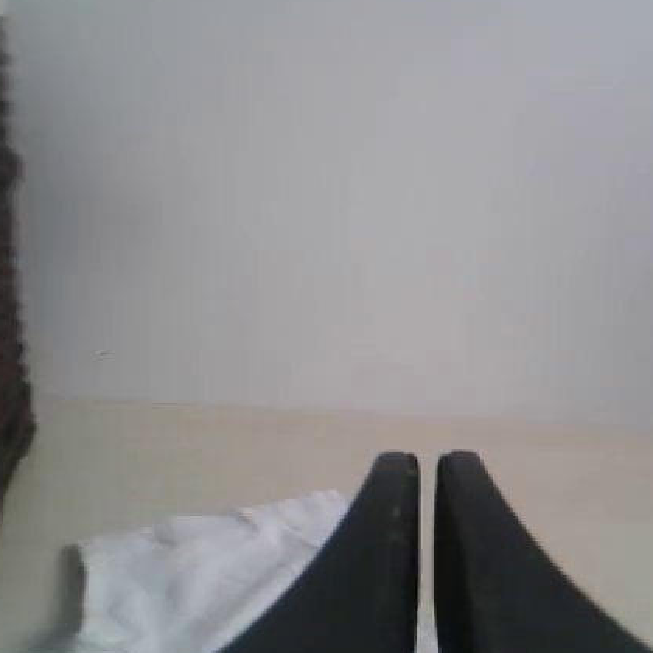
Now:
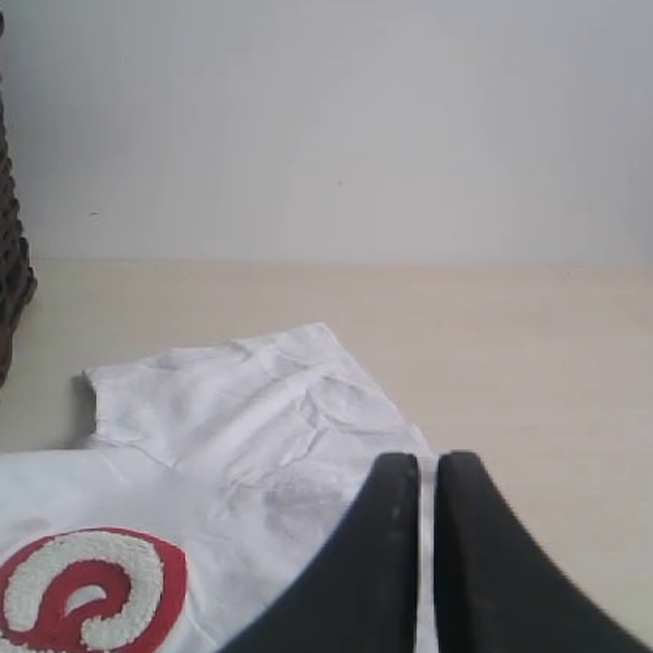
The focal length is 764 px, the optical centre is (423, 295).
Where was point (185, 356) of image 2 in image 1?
[187, 528]
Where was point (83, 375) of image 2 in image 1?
[75, 547]
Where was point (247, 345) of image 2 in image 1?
[254, 517]
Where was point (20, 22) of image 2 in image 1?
[48, 162]
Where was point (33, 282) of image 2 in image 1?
[33, 429]
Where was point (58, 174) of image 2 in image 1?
[71, 312]
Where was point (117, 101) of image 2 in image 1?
[139, 241]
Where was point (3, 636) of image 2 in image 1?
out of view
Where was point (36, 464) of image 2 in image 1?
out of view
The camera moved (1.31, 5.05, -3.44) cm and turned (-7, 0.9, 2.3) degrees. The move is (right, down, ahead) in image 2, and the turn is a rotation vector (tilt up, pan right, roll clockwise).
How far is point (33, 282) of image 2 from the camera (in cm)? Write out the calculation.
Same point in image 1: (33, 429)
Lens distortion: small
Corrected for the turn = (33, 429) rotated by (7, -0.9, -2.3) degrees = (28, 351)
Disparity in y = 351 - 282 = 69 px
Pixels from centre = 351 - 295 = 56 px
Depth = (focal length * move down - pixels from centre * move ahead) / disparity = (764 * 5.05 - 56 * (-3.44)) / 69 = (3858.2 - (-192.64)) / 69 = 4050.84 / 69 = 58.7 cm
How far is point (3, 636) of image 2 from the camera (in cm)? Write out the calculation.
Same point in image 1: out of view, so can't triangulate
Estimated depth ~ 33.3 cm
